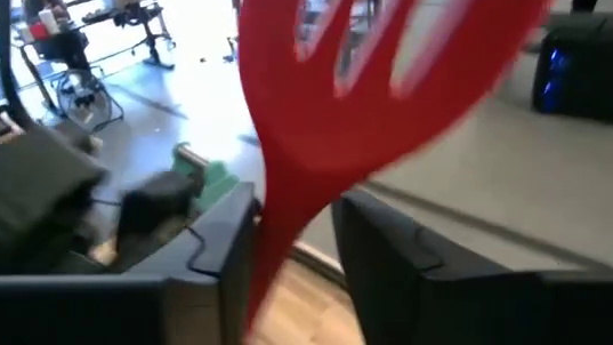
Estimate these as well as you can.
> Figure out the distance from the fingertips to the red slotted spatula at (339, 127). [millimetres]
32 mm
